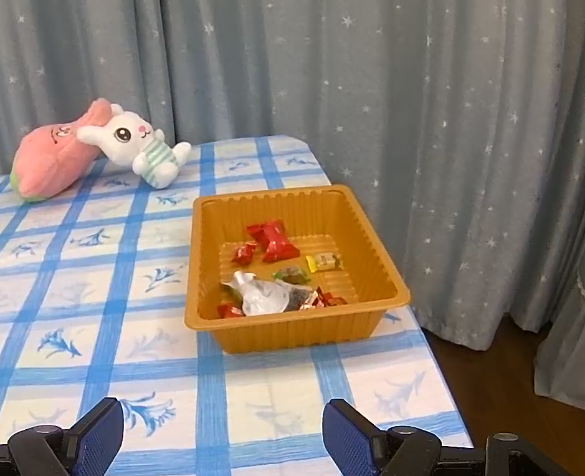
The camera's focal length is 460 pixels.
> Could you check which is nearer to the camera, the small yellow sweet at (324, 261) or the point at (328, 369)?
The point at (328, 369), I think.
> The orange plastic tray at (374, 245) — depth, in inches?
Looks like 20.4 inches.
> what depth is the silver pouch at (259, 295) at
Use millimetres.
494 millimetres from the camera.
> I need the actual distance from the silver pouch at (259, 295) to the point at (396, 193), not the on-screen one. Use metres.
Straight line: 0.841 metres.
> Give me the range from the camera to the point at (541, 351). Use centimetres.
That's 138.5 centimetres.
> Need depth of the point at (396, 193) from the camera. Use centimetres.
The camera is 124.9 centimetres from the point at (396, 193).
